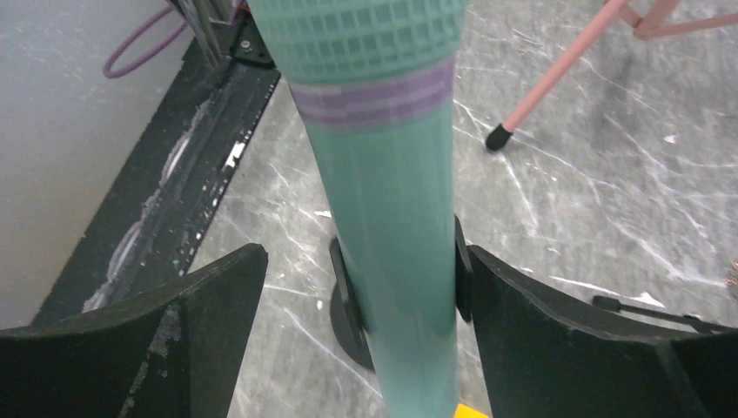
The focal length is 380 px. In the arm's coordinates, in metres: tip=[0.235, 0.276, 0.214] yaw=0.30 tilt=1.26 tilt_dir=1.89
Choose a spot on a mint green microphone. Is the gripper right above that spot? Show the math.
Mint green microphone: pixel (362, 51)
Where the gripper would land: (361, 254)
Gap right in the image ≈ 0.007 m
Gap up in the image ≈ 0.010 m
Image right, in the arm's axes = (cos(yaw), sin(yaw)) = (cos(0.30), sin(0.30)) = (0.955, 0.296)
Image up, in the arm's axes = (-sin(yaw), cos(yaw)) = (-0.296, 0.955)
Move = gap right · image right + gap up · image up = 0.007 · (0.955, 0.296) + 0.010 · (-0.296, 0.955) = (0.004, 0.012) m
Goal = tip + move = (0.235, 0.276) + (0.004, 0.012) = (0.239, 0.288) m
Length of the move = √(0.004² + 0.012²) = 0.013 m
Lined up (within 0.02 m)? 0.013 < 0.02, so yes
